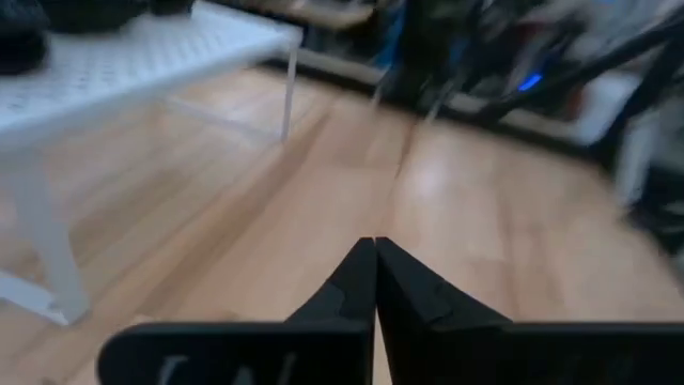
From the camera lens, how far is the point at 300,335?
1.36 inches

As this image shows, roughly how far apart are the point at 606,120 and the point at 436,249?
0.537 metres

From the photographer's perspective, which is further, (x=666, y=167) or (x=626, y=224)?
(x=666, y=167)

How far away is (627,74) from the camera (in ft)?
1.862

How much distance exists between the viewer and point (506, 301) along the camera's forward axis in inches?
12.23

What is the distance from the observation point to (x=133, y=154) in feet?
1.283

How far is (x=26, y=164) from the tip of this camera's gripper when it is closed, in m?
0.168

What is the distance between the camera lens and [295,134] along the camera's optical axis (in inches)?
19.72

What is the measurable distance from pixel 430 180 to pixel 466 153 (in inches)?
5.28

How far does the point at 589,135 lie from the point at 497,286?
0.521 metres

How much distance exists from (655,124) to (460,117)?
31.0cm

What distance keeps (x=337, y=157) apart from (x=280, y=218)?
0.150 metres

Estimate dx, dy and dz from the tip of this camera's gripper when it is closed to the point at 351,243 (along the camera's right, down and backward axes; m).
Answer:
(-0.004, 0.027, -0.227)

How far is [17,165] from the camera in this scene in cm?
15.5

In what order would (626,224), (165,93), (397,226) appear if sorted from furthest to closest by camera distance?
(626,224) → (397,226) → (165,93)

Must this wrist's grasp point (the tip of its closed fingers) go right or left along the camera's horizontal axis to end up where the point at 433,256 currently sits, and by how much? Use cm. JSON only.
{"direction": "right", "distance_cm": 7.7}

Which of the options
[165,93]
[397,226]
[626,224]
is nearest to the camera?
[165,93]

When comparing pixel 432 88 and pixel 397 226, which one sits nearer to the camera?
pixel 397 226

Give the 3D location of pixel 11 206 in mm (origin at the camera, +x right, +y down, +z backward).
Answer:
(-289, 9, -296)

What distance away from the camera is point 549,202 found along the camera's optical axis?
1.554 feet

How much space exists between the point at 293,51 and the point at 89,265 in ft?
0.982

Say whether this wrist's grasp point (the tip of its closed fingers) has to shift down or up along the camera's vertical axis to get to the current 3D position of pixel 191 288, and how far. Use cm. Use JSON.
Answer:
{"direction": "down", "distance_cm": 5.1}

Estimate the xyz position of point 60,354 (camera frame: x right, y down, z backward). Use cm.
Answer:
(-17.3, 9.6, -20.8)

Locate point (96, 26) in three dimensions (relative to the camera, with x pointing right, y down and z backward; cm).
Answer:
(-17.9, -12.2, -24.6)

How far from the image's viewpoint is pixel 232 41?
32.3 cm

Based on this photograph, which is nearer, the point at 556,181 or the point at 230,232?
the point at 230,232

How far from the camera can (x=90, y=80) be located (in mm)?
203
